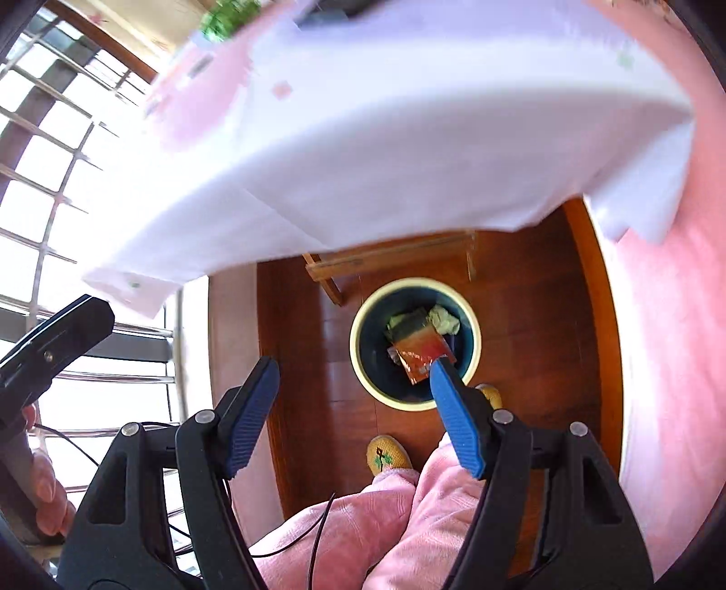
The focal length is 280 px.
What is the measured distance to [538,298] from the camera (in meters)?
0.608

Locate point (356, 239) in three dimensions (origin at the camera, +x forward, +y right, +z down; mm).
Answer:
(215, 1, -35)

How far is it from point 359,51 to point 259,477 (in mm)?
863

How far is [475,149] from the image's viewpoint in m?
0.120

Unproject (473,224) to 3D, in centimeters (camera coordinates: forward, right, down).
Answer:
(19.7, 9.0, -4.6)

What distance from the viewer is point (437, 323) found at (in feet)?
1.957

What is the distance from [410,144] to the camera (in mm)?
120

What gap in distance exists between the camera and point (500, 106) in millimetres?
97

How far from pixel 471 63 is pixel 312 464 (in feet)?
3.001

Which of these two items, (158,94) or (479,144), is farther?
(158,94)

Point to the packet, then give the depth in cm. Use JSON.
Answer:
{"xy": [420, 356], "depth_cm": 59.7}

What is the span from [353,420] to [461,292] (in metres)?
0.450

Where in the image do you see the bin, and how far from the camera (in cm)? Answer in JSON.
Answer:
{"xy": [363, 359], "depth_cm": 52.7}

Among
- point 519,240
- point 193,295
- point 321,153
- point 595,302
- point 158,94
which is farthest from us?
point 519,240

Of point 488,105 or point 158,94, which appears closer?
point 488,105

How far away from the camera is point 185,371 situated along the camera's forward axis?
0.546 m

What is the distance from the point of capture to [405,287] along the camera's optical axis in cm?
49.1

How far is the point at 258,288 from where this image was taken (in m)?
0.809

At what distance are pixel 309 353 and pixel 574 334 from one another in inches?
29.17
